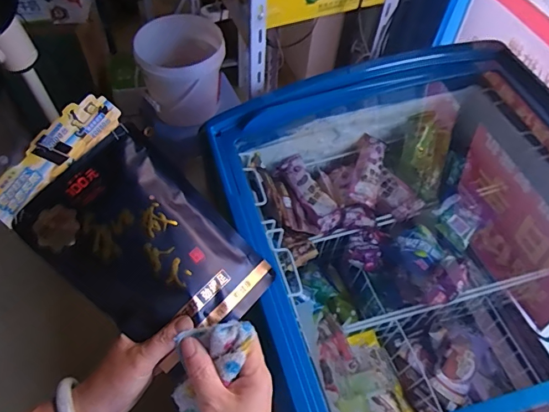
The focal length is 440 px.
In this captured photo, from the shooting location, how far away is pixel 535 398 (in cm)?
58.6

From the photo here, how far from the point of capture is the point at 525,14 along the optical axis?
124.3cm

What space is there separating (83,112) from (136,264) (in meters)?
0.17

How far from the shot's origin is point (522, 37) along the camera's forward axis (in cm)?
126.3

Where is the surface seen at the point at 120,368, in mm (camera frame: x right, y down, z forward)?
(-141, 149, 391)

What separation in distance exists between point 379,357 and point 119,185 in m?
0.44

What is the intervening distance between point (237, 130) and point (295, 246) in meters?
0.26

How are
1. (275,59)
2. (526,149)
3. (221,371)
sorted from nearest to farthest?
1. (221,371)
2. (526,149)
3. (275,59)

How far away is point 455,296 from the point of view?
789 mm

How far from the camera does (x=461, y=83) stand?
100.0 cm

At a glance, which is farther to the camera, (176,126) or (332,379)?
(176,126)

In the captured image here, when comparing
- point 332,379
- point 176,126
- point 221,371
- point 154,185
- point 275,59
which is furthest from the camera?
point 275,59

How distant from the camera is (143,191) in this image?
43.2 cm

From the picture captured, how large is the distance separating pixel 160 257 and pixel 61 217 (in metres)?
0.11

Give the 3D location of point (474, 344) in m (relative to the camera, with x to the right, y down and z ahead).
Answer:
(0.378, 0.263, 0.874)

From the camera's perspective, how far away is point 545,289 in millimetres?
1256

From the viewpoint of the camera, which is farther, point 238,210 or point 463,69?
point 463,69

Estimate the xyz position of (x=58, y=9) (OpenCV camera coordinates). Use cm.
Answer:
(-68.1, -61.9, 133.5)

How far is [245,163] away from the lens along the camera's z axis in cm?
93.9

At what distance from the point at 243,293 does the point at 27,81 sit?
3.759 ft

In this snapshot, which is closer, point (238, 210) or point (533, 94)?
point (238, 210)

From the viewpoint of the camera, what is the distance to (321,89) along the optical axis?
937mm

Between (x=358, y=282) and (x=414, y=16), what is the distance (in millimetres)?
1570
